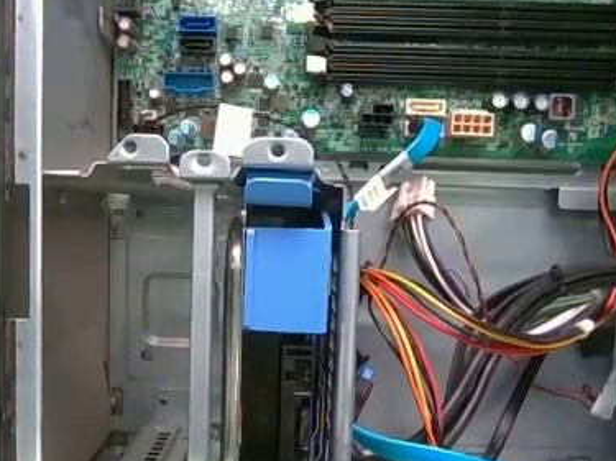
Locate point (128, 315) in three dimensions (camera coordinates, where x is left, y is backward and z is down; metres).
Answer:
(0.087, -0.310, 0.042)

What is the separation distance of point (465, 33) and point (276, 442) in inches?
8.03

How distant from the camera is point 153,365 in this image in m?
0.310

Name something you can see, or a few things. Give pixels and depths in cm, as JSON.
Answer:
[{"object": "disk", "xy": [286, 287], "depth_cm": 16.0}]

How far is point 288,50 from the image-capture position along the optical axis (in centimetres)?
29.6

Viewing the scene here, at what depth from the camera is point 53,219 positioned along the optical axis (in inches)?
8.86

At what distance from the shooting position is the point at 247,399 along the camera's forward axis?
0.165 meters

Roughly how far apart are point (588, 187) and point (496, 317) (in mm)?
88

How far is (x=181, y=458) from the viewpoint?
26.3 centimetres

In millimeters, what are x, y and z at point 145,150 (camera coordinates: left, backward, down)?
(40, -157, -19)

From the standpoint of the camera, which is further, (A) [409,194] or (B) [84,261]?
(A) [409,194]

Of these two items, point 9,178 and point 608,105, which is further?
point 608,105

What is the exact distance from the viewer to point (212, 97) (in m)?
0.294

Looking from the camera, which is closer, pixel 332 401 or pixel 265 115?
pixel 332 401

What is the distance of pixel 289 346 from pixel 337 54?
6.55 inches

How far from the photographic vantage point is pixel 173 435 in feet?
0.951

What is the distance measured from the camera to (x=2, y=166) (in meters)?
0.143
